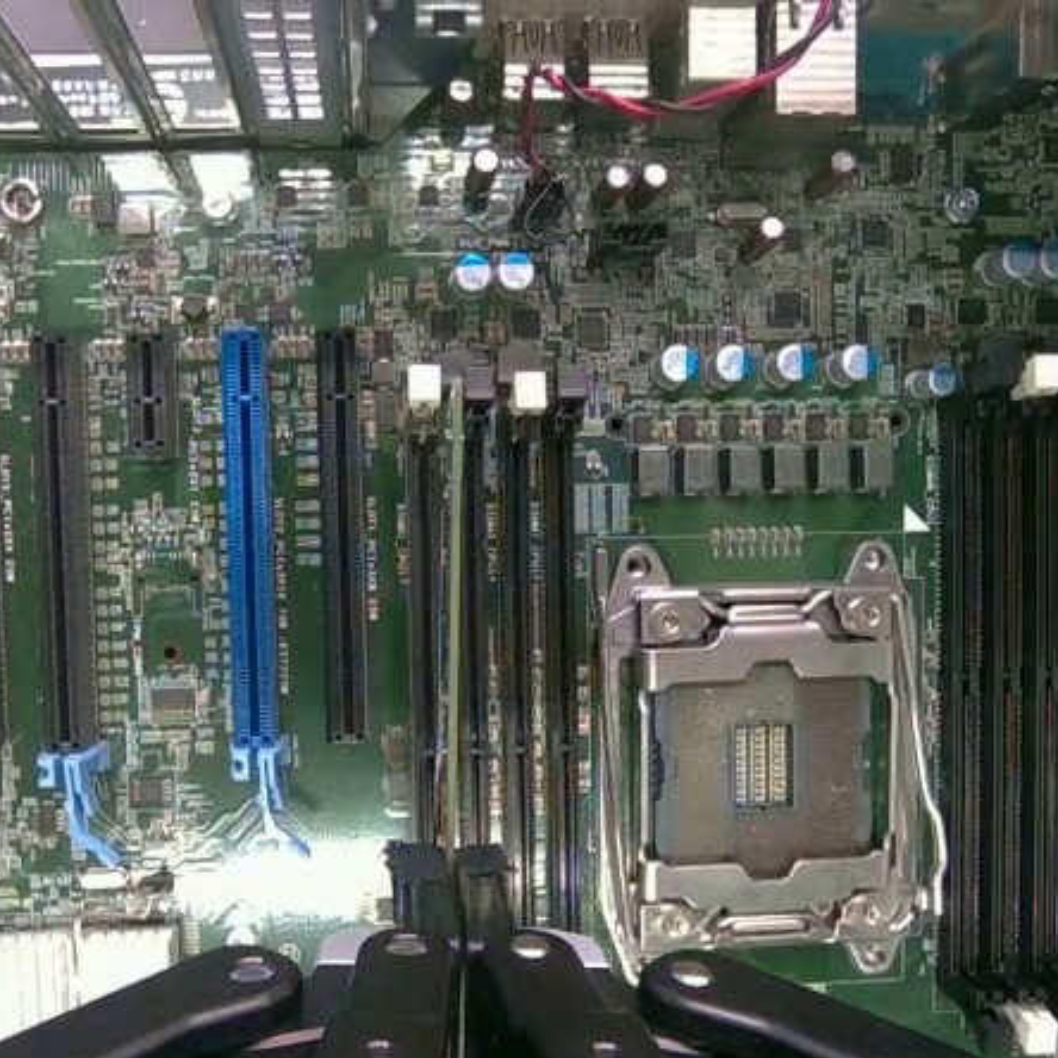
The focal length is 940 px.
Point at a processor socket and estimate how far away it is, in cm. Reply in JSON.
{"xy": [763, 799], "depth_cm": 21.8}
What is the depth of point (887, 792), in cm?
22.0
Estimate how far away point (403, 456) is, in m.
0.213
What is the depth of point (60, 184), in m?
0.208
